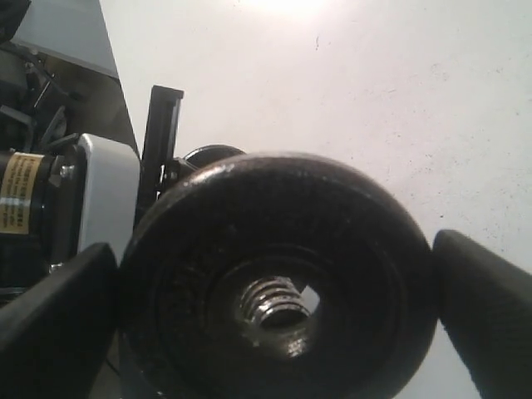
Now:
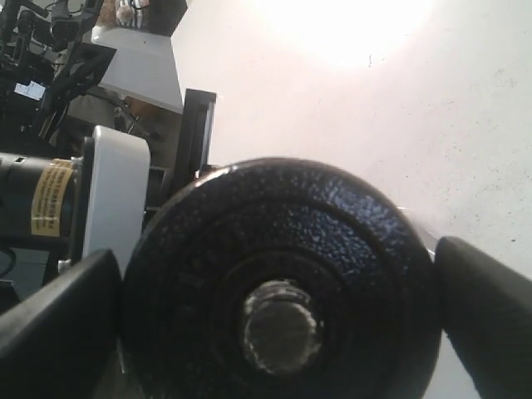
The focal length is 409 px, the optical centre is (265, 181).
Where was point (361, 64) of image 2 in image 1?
[308, 46]
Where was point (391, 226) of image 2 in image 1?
moved
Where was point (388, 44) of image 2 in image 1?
[335, 29]
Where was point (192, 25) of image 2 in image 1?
out of view
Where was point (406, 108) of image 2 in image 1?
[351, 93]
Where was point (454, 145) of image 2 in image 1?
[394, 130]
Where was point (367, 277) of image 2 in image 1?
moved
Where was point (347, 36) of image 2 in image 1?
[295, 16]
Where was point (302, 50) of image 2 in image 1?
[249, 25]
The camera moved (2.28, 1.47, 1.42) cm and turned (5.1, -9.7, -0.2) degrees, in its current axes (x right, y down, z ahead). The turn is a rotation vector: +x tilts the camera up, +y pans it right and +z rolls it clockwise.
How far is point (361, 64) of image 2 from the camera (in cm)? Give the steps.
Same point in image 1: (308, 46)
Lens distortion: small
Without the rotation = (308, 46) rotated by (-5.1, 9.7, 0.2) degrees = (378, 82)
Shift in y = 82 − 64 = 18 px
Pixels from centre = 82 − 181 = -99 px
Depth = (focal length × move down − pixels from centre × move ahead) ÷ shift = (409 × 1.47 − (-99) × 1.42) ÷ 18 = (601.23 − (-140.58)) ÷ 18 = 741.81 ÷ 18 = 41.2 cm
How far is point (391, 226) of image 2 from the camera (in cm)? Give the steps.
Same point in image 1: it moved, so can't triangulate
Estimated depth ≈ 9.9 cm
